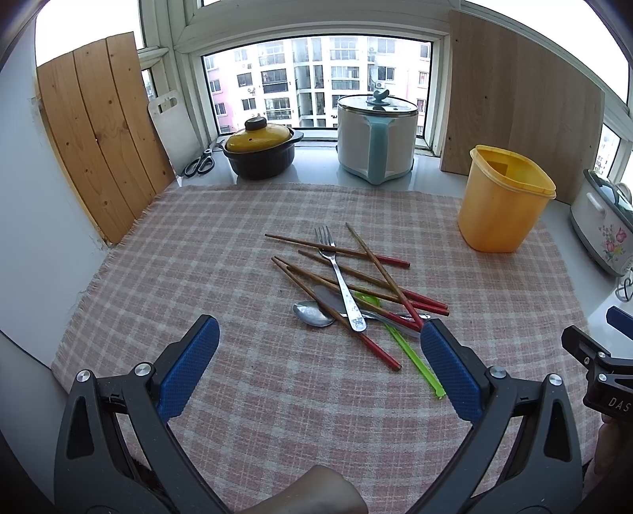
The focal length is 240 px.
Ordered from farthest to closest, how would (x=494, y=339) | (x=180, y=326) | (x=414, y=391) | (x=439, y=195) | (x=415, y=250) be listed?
1. (x=439, y=195)
2. (x=415, y=250)
3. (x=180, y=326)
4. (x=494, y=339)
5. (x=414, y=391)

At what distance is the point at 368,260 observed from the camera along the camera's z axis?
0.34 m

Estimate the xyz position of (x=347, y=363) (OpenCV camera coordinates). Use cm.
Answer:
(3.3, 12.4, 24.3)

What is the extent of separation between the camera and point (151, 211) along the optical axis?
0.47 m

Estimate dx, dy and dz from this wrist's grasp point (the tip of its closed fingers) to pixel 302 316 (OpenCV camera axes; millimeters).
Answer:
(-17, 42, 141)

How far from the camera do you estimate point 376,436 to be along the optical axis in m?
0.18

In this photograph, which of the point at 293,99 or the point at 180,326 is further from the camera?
the point at 293,99

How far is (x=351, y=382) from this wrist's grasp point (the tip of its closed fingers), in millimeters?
148

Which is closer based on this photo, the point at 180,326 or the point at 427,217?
the point at 180,326

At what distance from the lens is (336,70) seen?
0.51m

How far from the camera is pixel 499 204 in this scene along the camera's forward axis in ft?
0.85

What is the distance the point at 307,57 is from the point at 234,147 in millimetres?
325

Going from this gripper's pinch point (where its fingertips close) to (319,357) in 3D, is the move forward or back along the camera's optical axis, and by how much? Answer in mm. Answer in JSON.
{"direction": "forward", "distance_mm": 120}

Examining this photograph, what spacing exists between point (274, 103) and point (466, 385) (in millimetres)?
738

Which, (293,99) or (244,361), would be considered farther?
(293,99)

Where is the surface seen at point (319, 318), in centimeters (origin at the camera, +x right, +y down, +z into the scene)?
(0.3, 8.0, 27.5)

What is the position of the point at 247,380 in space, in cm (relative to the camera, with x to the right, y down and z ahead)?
(-7.7, 14.4, 23.3)

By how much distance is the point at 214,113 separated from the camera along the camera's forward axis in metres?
0.63

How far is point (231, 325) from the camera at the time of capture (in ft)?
0.92

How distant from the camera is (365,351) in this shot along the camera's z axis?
0.25 metres

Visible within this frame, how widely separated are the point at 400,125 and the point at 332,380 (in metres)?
0.42

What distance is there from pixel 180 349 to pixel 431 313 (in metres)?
0.28

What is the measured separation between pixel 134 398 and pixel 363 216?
395 mm

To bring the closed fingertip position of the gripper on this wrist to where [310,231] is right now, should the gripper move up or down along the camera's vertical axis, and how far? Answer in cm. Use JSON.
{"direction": "up", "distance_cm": 6.5}

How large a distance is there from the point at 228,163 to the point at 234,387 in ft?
1.81

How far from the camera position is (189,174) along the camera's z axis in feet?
1.85

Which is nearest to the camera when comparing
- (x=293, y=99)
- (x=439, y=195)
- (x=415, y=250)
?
(x=415, y=250)
